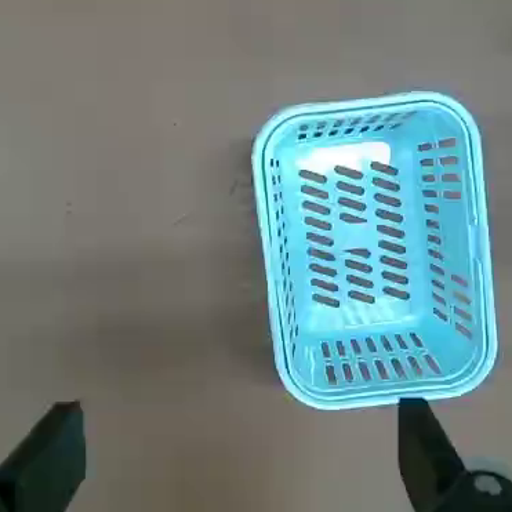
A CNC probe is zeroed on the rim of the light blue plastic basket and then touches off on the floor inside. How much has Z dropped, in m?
roughly 0.153 m

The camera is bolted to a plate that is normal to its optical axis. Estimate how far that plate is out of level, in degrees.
roughly 8°

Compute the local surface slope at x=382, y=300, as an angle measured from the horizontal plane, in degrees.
roughly 2°

